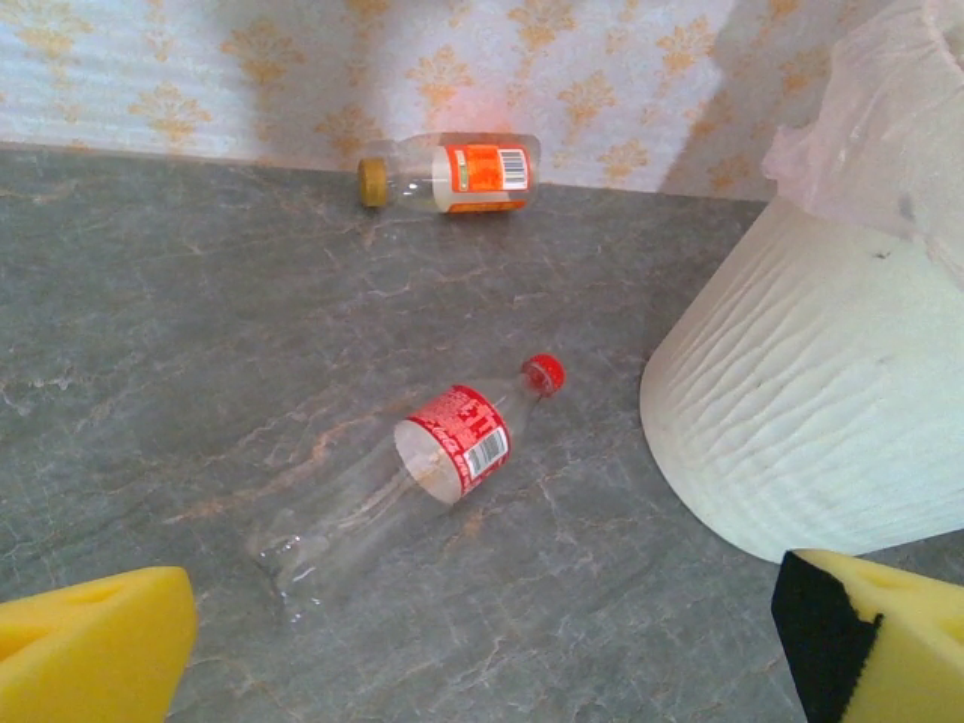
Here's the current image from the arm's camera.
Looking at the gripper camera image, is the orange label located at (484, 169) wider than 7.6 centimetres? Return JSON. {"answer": false}
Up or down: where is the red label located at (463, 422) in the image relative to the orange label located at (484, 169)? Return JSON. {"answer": "down"}
